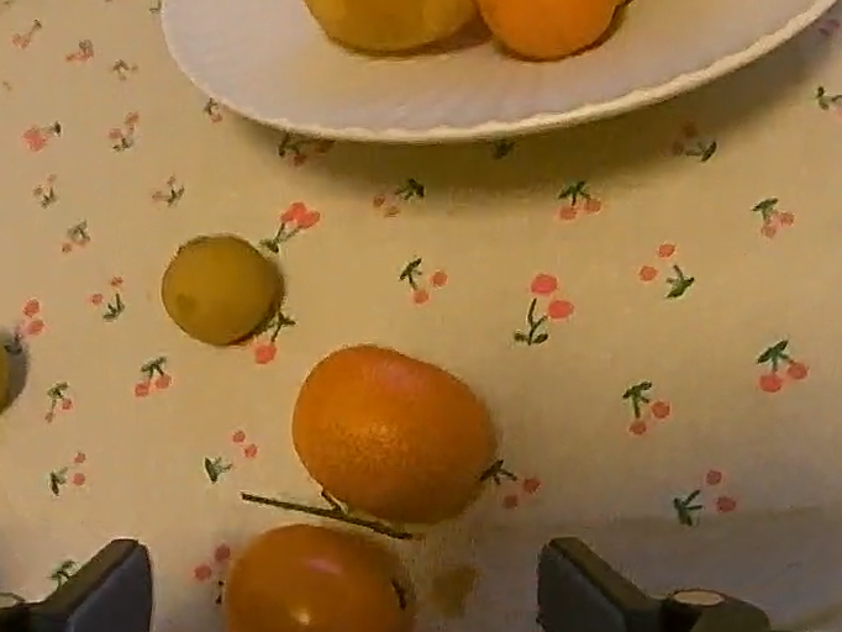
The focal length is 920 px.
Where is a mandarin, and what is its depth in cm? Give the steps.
Position in the image: (391, 432)
Edges: (298, 391), (483, 484)
Size in pixels = √((483 - 298)² + (484 - 391)²) = 207 px
Physical size ≈ 4.0 cm
Distance from the camera = focal length · physical size / size in pixels = 920 · 4.0 / 207 = 17.8 cm
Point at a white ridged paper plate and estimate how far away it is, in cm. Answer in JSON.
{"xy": [298, 74], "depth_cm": 23.5}
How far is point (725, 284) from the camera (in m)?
0.193
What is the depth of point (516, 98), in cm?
20.5
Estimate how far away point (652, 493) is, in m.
0.174
